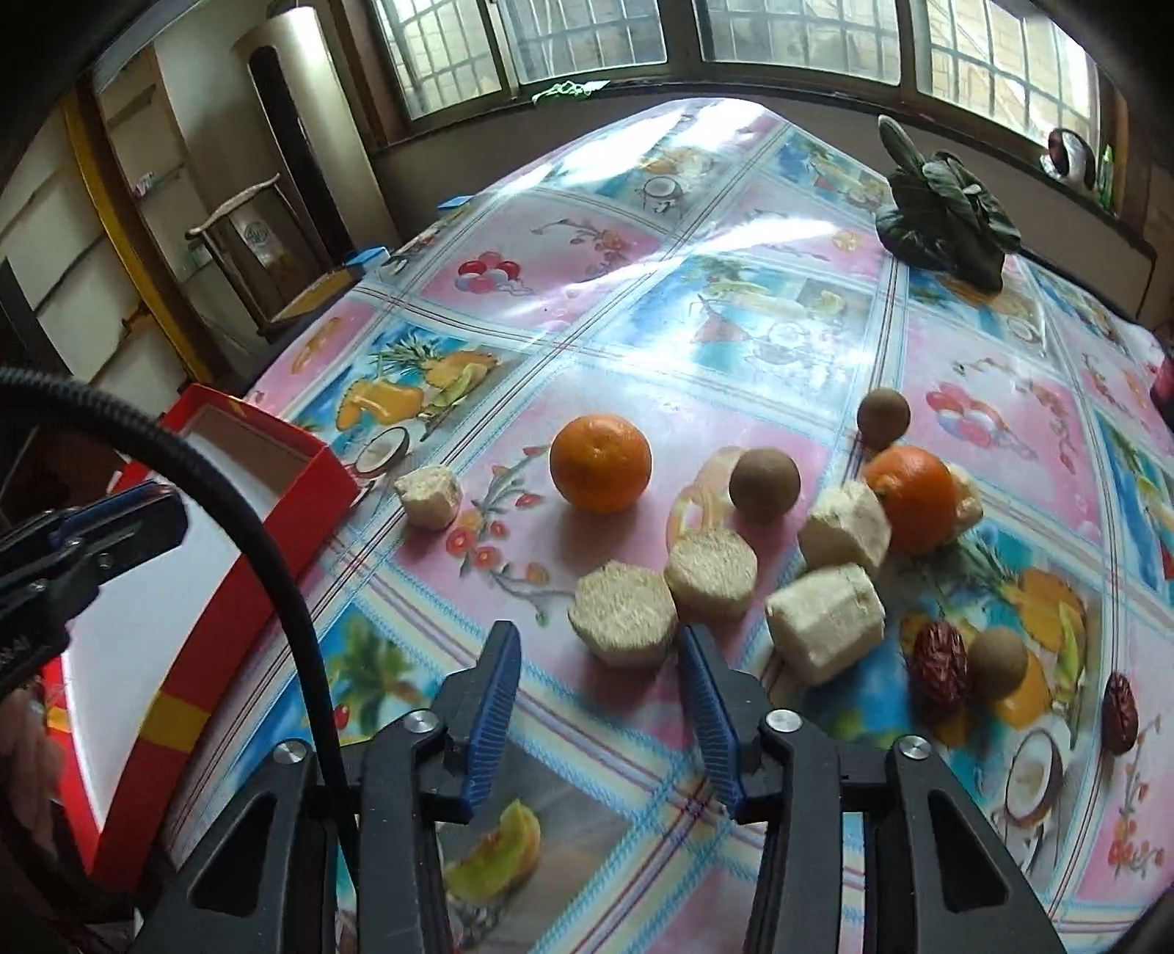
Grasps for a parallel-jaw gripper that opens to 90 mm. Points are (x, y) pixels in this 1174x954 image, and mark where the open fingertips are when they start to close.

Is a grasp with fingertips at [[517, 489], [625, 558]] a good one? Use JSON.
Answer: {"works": false, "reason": "slips"}

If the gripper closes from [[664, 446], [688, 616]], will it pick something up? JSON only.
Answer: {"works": false, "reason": "slips"}

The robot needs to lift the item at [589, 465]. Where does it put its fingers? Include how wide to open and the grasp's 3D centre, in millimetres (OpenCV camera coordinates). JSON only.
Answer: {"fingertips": [[528, 499], [683, 464]], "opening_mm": 55, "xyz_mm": [5, -14, 156]}

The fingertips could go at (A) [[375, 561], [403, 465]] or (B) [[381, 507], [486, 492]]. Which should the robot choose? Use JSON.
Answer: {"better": "B", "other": "slips"}

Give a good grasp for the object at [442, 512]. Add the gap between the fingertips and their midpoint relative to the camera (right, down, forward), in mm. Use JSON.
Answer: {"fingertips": [[387, 535], [479, 464]], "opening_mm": 46, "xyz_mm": [-62, -9, 171]}

